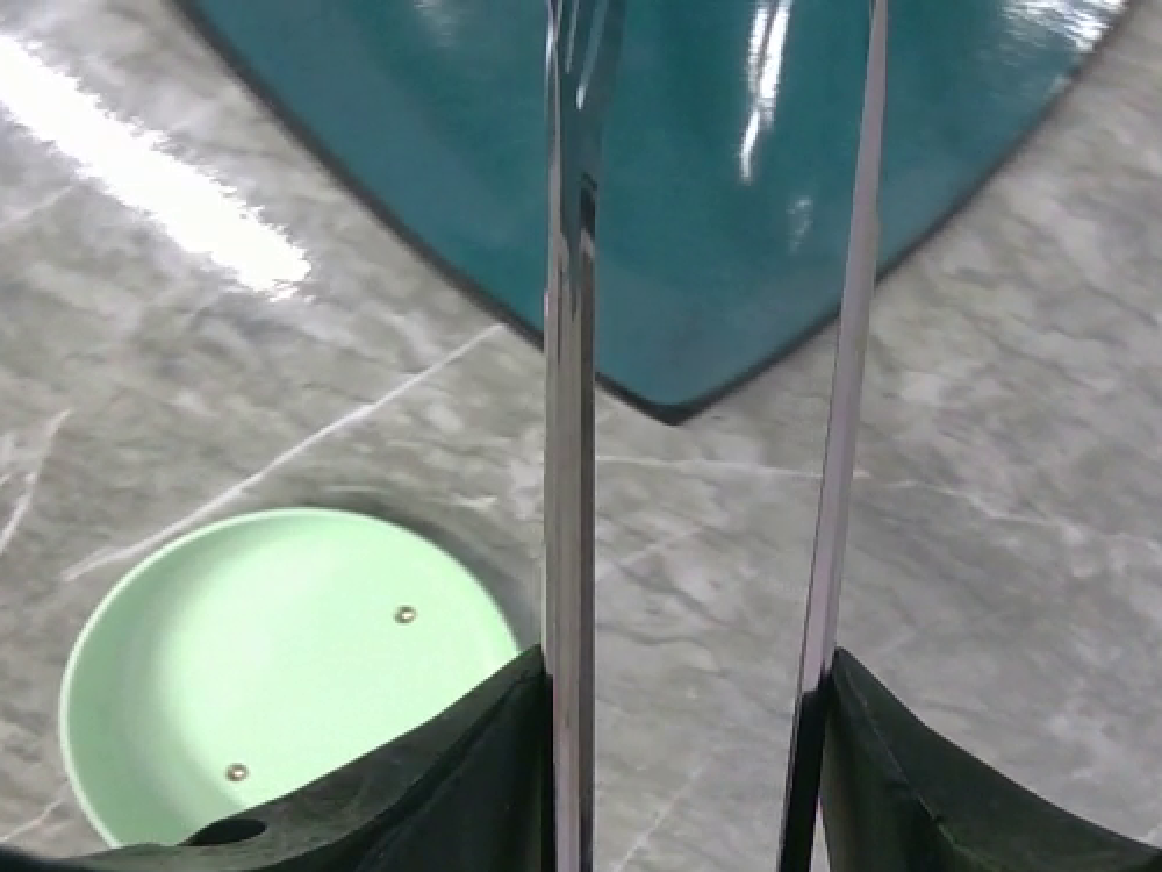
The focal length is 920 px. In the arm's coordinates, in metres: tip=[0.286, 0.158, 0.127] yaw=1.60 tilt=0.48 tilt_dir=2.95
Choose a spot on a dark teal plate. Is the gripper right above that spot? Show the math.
Dark teal plate: pixel (414, 94)
Where the gripper would land: (655, 454)
Error right in the image ~ -0.051 m
Error up in the image ~ 0.090 m
Image right, in the arm's axes = (cos(yaw), sin(yaw)) = (cos(1.60), sin(1.60)) = (-0.029, 1.000)
Image up, in the arm's axes = (-sin(yaw), cos(yaw)) = (-1.000, -0.029)
Move = error right * image right + error up * image up = -0.051 * (-0.029, 1.000) + 0.090 * (-1.000, -0.029) = (-0.089, -0.054) m
New position = tip + move = (0.286, 0.158) + (-0.089, -0.054) = (0.197, 0.104) m
Distance to move = sqrt((-0.089)**2 + (-0.054)**2) = 0.104 m
Lined up (within 0.02 m)? 0.104 >= 0.02, so no
